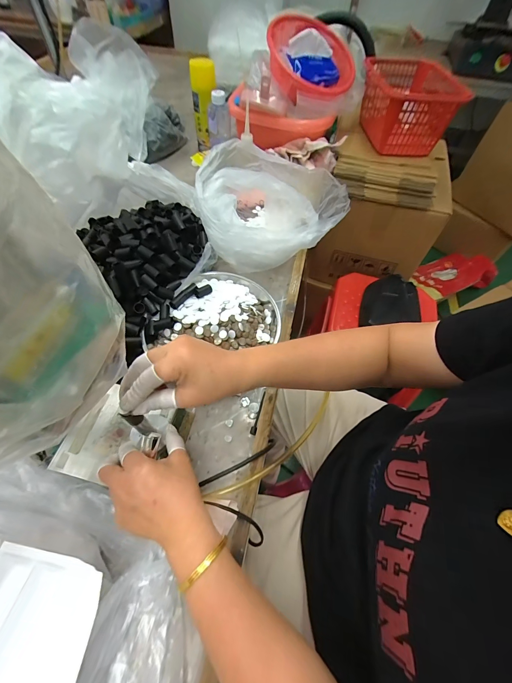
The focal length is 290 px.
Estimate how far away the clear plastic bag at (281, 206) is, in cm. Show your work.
Endpoints: (194, 205), (350, 205)
Actual size ≈ 31.8 cm
Size in the image = 350 - 194 = 156 px
Distance from the camera = focal length · actual size / size in the image = 290 · 31.8 / 156 = 59.1 cm
